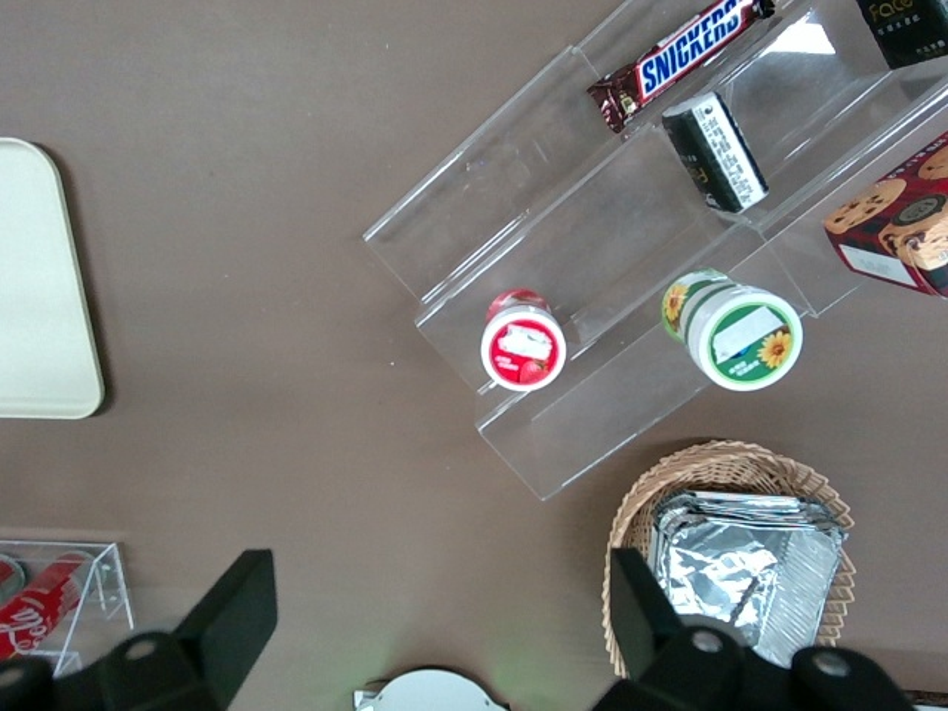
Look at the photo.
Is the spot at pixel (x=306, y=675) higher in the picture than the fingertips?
no
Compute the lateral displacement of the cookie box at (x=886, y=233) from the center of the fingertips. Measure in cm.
right 22.5 cm
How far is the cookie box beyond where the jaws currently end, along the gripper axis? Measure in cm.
approximately 16.1 cm
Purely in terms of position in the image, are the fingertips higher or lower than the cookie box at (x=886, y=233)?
lower
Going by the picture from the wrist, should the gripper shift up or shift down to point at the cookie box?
up
